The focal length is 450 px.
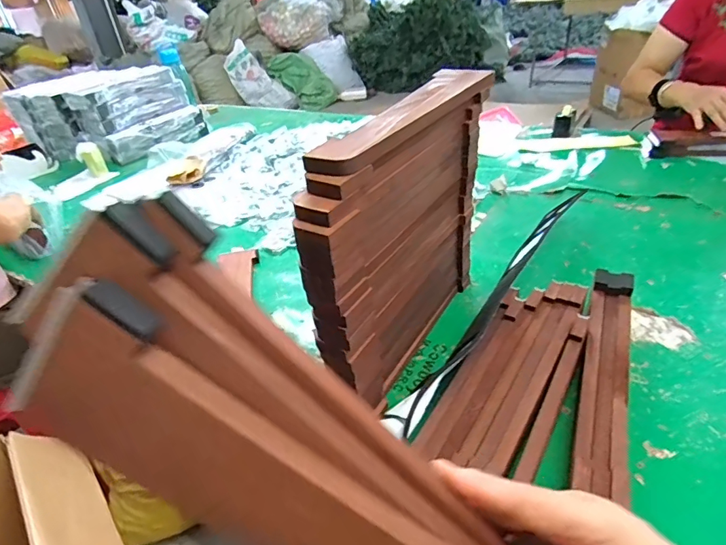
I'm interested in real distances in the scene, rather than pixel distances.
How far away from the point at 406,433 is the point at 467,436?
0.068 meters

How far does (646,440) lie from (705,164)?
861mm

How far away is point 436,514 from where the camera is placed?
227 millimetres

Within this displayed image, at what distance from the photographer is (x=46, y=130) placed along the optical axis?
5.166 feet

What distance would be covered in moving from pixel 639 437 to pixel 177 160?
1340mm

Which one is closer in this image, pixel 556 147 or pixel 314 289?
pixel 314 289

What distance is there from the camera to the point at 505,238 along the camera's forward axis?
2.994ft

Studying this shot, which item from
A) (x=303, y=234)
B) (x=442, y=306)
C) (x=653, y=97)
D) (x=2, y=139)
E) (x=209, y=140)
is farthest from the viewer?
(x=2, y=139)

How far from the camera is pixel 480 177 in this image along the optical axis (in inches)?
45.60

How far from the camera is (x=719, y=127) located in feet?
3.507

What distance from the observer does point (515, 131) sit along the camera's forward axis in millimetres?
1417

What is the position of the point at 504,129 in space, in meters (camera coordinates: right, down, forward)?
(0.448, -0.455, 1.457)

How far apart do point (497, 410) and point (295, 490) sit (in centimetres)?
36.7

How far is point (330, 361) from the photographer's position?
49.2 centimetres

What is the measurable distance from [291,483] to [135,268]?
0.116m

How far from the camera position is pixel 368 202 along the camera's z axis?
0.446m

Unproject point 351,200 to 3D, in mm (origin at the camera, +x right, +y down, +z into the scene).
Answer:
(-11, -67, 416)

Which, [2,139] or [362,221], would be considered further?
[2,139]

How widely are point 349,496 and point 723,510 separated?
1.488 ft

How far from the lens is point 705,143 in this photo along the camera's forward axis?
1.108 meters

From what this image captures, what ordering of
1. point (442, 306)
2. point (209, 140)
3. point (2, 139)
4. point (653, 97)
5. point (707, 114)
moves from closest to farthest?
point (442, 306)
point (707, 114)
point (653, 97)
point (209, 140)
point (2, 139)

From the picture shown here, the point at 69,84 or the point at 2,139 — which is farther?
the point at 2,139

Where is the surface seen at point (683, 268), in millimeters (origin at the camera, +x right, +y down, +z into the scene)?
(525, -7, 764)
